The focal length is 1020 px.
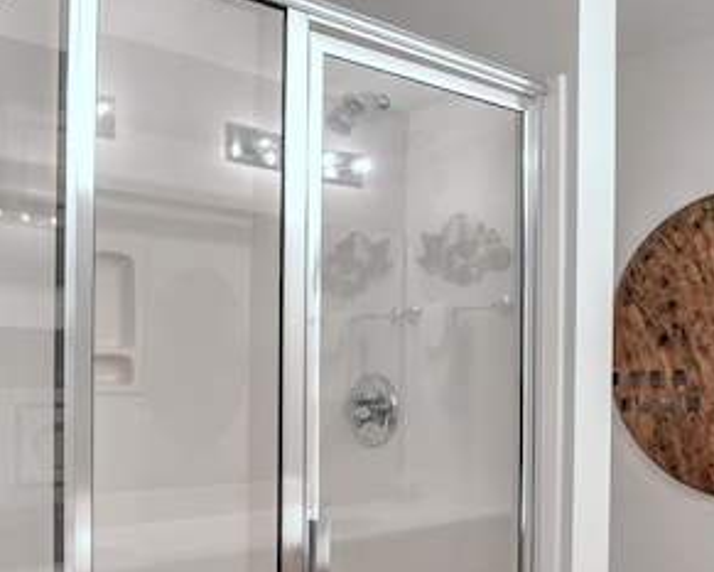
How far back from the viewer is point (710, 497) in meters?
3.17

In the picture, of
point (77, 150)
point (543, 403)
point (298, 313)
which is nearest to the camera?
point (77, 150)

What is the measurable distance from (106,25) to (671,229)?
222 centimetres

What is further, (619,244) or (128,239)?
(619,244)

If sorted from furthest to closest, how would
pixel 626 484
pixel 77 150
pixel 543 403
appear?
pixel 626 484 → pixel 543 403 → pixel 77 150

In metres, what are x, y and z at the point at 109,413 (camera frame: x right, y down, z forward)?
(-0.41, 0.21, 1.68)

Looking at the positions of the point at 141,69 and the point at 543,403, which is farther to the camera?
the point at 543,403

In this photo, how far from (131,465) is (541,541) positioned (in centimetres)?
97

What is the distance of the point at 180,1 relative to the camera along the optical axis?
1779mm

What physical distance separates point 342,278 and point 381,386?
243mm

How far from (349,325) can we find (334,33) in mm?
545

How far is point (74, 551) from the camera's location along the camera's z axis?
152cm

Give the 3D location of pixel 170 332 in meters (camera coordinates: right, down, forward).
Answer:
(-0.35, 0.09, 1.92)

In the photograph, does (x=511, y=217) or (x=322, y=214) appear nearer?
(x=322, y=214)

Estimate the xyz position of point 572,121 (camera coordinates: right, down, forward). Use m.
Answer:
(0.48, -0.36, 2.32)

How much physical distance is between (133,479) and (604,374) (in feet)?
3.69

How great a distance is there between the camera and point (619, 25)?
10.6 ft

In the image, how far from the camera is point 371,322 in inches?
80.2

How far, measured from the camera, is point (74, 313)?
5.01 ft

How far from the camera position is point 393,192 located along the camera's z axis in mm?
2101

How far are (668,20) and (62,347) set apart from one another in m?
2.33

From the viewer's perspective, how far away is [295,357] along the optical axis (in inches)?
72.5

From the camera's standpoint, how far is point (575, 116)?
232 cm
